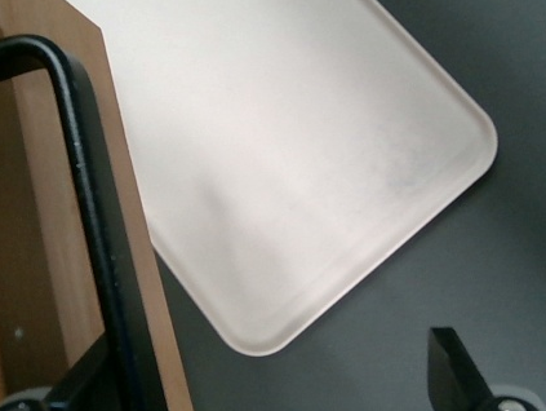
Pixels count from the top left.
camera-to-spot at column 310, row 123 distance	41.1 centimetres
the spot at column 262, row 297 distance from lens	40.9 centimetres
the spot at column 457, row 189 / the spot at column 310, row 123 distance	13.0 centimetres
the spot at column 520, row 402 depth value	9.6 centimetres
